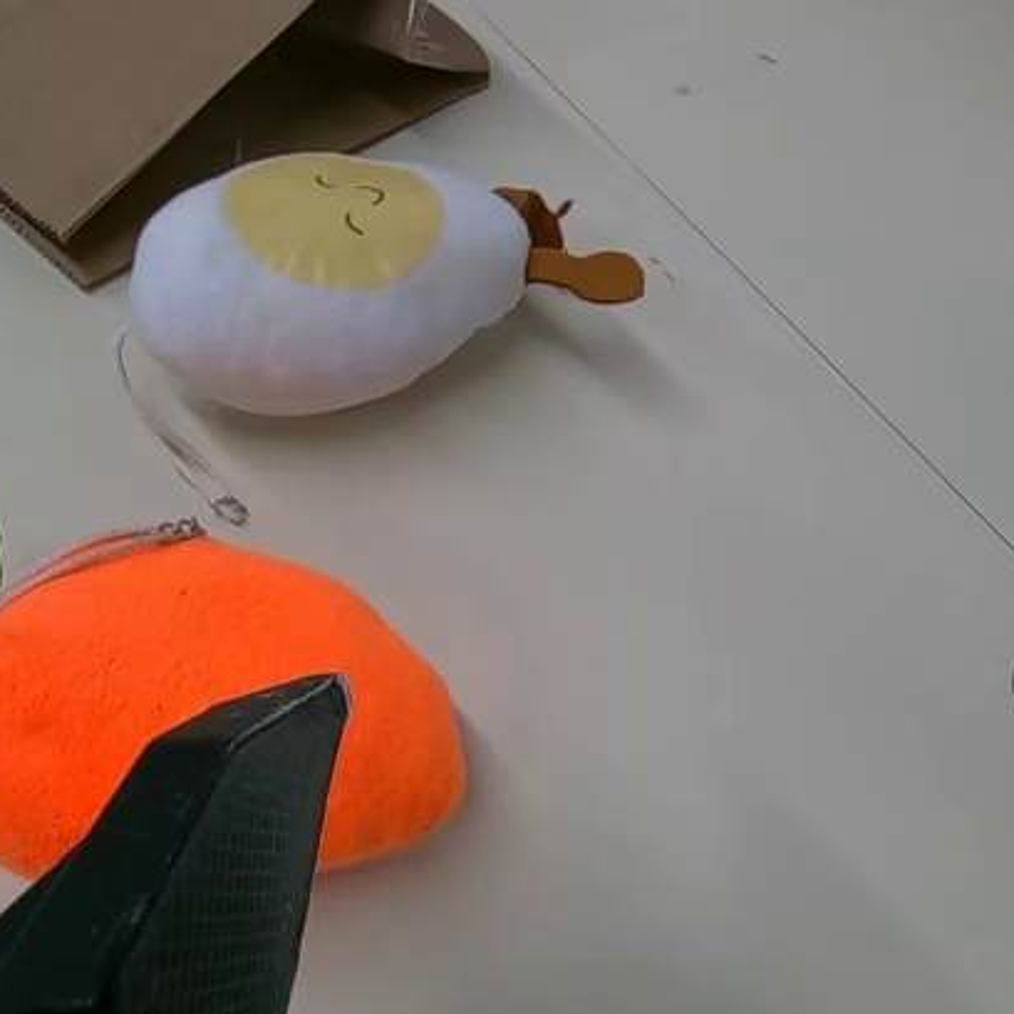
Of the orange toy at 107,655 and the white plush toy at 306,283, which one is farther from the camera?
The white plush toy.
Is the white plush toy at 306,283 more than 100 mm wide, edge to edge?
No.
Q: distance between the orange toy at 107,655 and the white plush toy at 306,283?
0.096 m.
